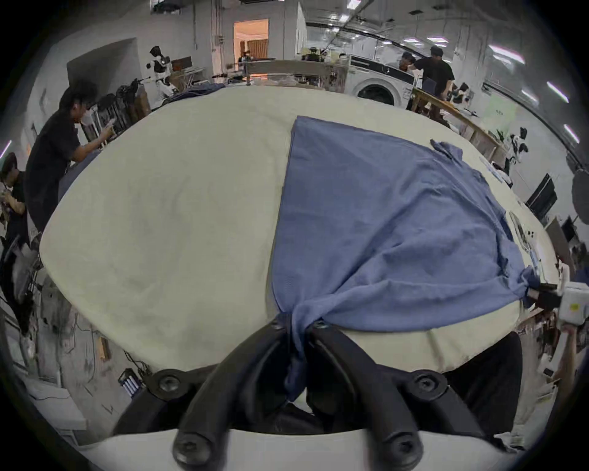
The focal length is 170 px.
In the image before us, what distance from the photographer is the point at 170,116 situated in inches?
16.58

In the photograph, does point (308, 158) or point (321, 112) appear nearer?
point (308, 158)

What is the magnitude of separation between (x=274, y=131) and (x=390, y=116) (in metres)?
0.552

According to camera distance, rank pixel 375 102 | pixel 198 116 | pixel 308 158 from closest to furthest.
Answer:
pixel 308 158, pixel 198 116, pixel 375 102

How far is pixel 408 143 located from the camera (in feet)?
1.156

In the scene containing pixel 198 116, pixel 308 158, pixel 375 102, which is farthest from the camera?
pixel 375 102

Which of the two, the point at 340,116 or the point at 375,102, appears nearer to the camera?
the point at 340,116

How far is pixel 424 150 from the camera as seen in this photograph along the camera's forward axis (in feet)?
1.141

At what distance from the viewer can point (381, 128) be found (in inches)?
16.44

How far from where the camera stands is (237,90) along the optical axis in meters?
0.626

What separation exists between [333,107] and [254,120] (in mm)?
314

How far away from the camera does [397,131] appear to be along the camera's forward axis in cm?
43.2

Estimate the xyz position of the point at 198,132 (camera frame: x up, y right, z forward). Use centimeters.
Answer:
(24.5, -22.7, 32.3)

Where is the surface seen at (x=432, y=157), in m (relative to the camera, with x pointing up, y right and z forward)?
(0.208, 0.362, 0.335)

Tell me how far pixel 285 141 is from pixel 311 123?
0.097 metres

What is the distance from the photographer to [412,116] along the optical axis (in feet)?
2.185

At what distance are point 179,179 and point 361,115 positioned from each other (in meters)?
0.573

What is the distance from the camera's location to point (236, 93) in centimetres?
57.9

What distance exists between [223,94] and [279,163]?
66.3cm

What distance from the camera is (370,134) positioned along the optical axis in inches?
13.42

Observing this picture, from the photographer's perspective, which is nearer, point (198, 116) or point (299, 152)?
point (299, 152)

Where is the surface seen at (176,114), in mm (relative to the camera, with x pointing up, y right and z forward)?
(438, -425, 430)

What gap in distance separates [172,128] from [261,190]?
0.391 metres
